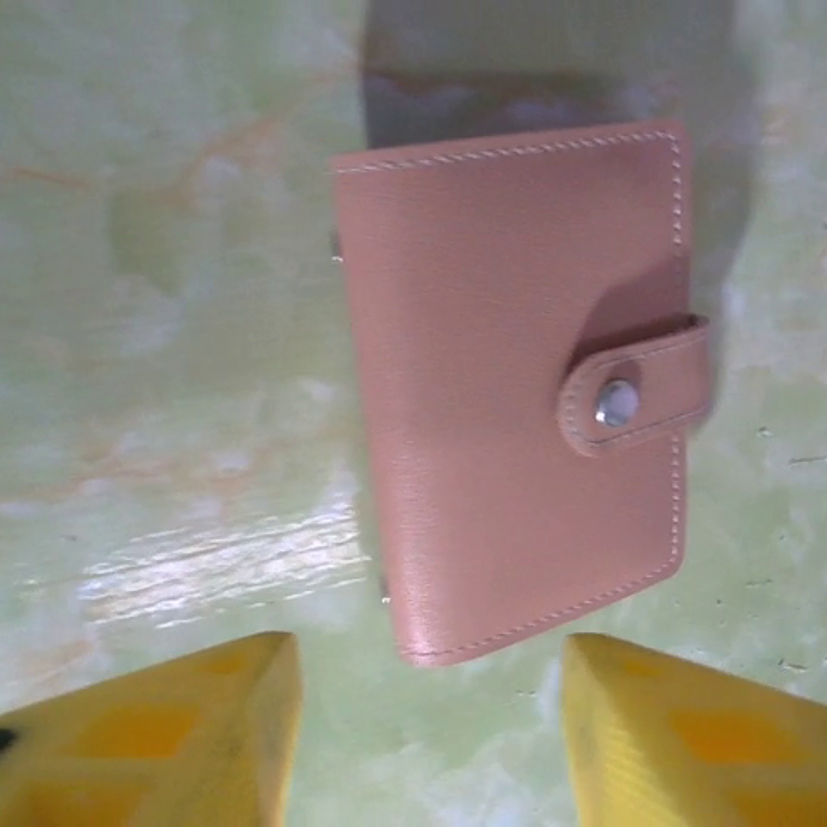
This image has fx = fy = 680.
Input: Taking x to grow rightward, would the offset dx = x_centre - x_object for the round metal snap be negative or positive?
Output: Negative
Input: To move the round metal snap toward the middle of the image, do I slide it right or left?
Output: Left
